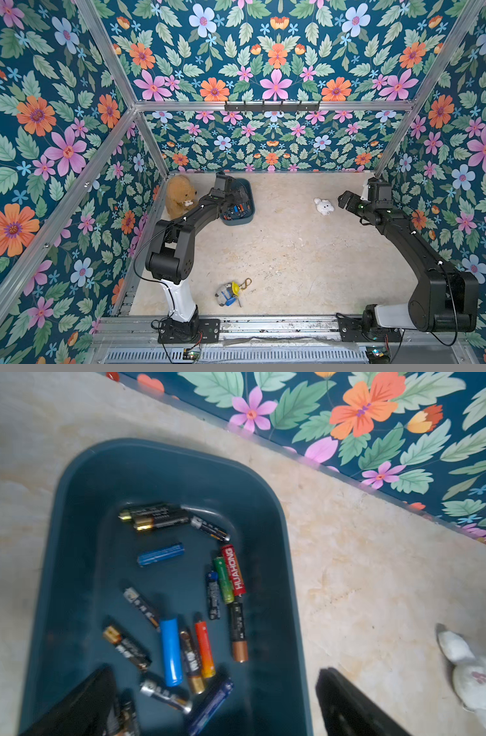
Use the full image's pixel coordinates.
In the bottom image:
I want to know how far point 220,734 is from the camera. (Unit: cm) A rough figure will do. 18 centimeters
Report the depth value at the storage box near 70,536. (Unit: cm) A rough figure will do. 14 centimeters
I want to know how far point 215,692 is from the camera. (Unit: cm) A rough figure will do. 19 centimeters
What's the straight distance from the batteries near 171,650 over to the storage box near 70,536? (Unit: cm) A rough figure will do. 11 centimeters
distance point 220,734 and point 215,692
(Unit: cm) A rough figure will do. 3 centimeters
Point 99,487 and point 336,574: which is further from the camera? point 336,574
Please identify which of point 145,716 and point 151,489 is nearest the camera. point 145,716
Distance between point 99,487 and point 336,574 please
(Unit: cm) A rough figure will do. 28 centimeters
